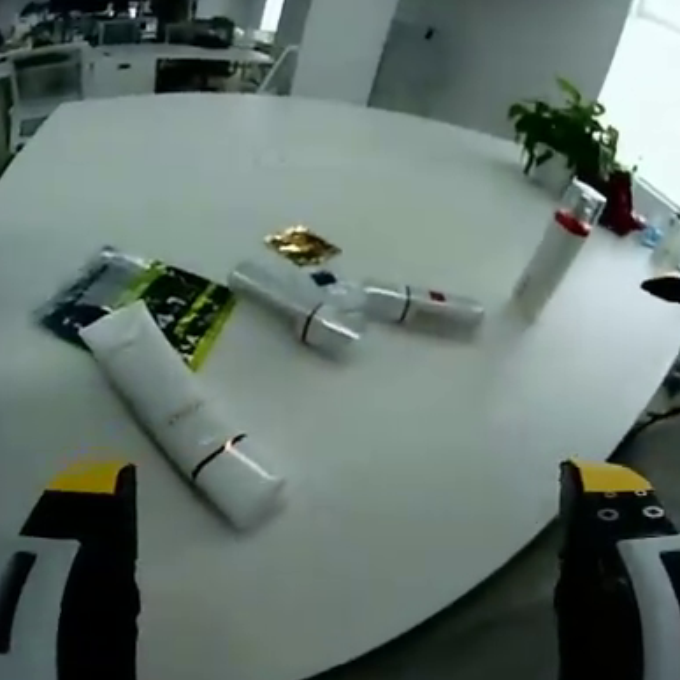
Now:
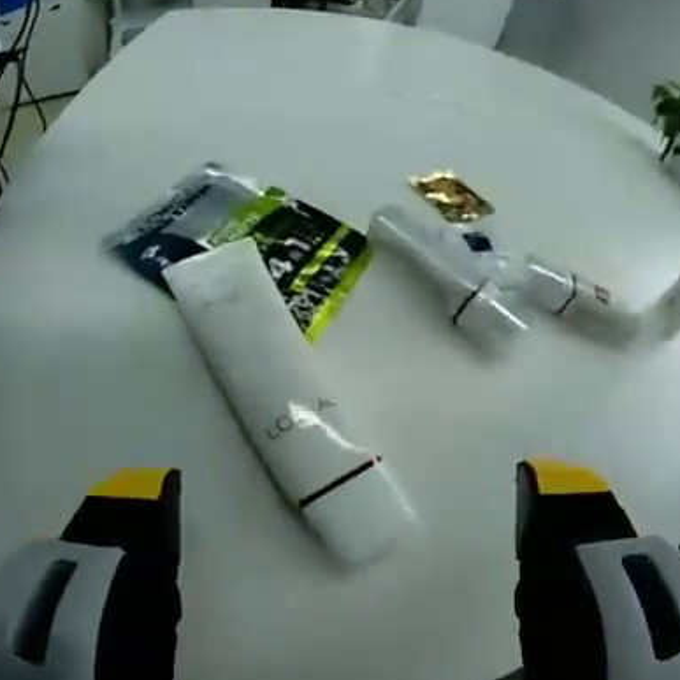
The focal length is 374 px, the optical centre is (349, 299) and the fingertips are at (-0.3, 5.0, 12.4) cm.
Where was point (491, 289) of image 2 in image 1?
[327, 312]
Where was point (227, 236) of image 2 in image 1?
[124, 301]
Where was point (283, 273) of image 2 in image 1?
[167, 323]
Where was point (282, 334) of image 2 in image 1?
[172, 366]
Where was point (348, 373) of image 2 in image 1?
[226, 388]
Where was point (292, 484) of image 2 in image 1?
[187, 465]
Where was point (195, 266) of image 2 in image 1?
[103, 324]
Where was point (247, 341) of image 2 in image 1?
[148, 372]
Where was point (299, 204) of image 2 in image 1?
[176, 271]
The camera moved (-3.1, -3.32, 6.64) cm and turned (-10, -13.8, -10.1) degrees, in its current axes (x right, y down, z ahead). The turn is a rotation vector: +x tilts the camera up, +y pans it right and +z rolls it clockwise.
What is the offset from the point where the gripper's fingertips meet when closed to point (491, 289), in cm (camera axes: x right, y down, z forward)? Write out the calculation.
In image 1: (327, 312)
Lens distortion: too large to triangulate
Depth ≈ 22.2 cm
Right of the camera ≈ 8.9 cm
Down from the camera ≈ -0.6 cm
Offset = (right, down, depth) − fingertips = (8.9, -0.6, 22.2) − (-0.3, 5.0, 12.4) = (9.2, -5.6, 9.8) cm
Between the fingers? no
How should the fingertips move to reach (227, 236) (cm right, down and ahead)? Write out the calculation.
In image 1: (124, 301)
Lens distortion: significant, but it mostly cancels in the depth
Without the rotation = (124, 301) rotated by (10, 13.8, 10.1) degrees = (238, 209)
Parallax in y = 209 − 236 = -27 px
Pixels from centre = 209 − 299 = -90 px
Depth = (focal length × move down − pixels from centre × move ahead) / parallax = (374 × (-3.32) − (-90) × 6.64) / (-27) = (-1241.68 − (-597.6)) / (-27) = -644.08 / (-27) = 23.9 cm
Right of the camera ≈ -8.1 cm
Down from the camera ≈ -4.2 cm
Offset = (right, down, depth) − fingertips = (-8.1, -4.2, 23.9) − (-0.3, 5.0, 12.4) = (-7.8, -9.2, 11.5) cm
Between the fingers? no
